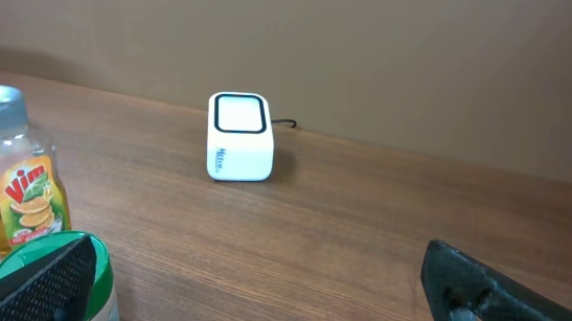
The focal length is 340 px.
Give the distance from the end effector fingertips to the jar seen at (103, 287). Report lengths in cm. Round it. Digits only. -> 17
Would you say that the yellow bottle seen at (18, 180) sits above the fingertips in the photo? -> yes
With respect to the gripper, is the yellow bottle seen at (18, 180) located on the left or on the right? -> left
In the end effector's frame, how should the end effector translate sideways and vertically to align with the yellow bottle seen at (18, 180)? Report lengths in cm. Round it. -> 19 to the left, then 7 down
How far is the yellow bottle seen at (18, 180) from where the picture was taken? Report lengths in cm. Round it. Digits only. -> 27
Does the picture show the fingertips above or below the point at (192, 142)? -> below
